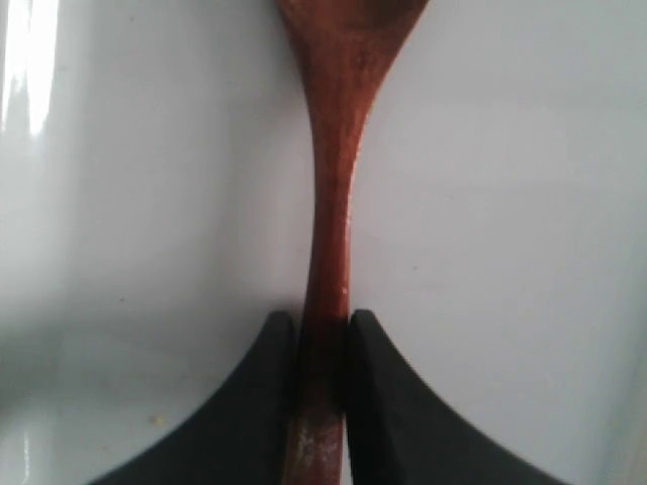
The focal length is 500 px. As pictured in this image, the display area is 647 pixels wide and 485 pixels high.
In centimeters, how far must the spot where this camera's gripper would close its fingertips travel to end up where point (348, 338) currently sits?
1.7

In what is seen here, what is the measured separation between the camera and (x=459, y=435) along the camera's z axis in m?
0.07

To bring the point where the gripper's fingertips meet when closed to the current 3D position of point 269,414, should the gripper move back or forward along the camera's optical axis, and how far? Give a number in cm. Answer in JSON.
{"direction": "back", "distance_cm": 4.5}

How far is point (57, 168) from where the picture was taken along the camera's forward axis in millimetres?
110

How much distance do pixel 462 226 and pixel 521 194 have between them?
0.02 metres

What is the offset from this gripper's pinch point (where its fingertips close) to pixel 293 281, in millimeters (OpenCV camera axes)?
(-7, -17, 3)

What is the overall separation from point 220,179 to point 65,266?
4.0 cm

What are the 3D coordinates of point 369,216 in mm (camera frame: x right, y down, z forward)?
(12, -1, 123)

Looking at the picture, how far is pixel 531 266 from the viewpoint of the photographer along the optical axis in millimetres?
132

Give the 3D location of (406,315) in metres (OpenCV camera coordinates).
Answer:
(0.022, 0.024, 0.129)

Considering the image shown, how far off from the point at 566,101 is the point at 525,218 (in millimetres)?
31

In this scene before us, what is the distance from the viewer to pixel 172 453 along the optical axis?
0.06 metres

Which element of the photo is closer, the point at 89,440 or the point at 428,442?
the point at 428,442

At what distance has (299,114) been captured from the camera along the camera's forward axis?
0.12 m

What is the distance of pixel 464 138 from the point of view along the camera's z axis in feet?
0.41

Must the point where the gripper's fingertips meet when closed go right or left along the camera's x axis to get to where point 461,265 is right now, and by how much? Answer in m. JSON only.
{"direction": "right", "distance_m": 0.036}

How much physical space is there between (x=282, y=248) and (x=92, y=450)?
0.07 m

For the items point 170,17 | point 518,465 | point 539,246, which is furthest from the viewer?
point 539,246

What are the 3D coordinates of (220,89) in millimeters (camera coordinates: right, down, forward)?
(-23, -30, 113)

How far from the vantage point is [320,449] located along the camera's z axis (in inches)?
4.17

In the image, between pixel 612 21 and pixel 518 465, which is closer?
pixel 518 465

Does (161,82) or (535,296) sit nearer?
(161,82)

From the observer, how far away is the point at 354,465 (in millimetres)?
98

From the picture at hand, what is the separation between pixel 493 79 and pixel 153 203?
0.09 metres

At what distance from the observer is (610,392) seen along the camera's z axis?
0.468ft

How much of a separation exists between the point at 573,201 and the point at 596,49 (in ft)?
0.12

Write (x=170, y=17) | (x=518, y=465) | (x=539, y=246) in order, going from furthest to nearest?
(x=539, y=246) > (x=170, y=17) > (x=518, y=465)
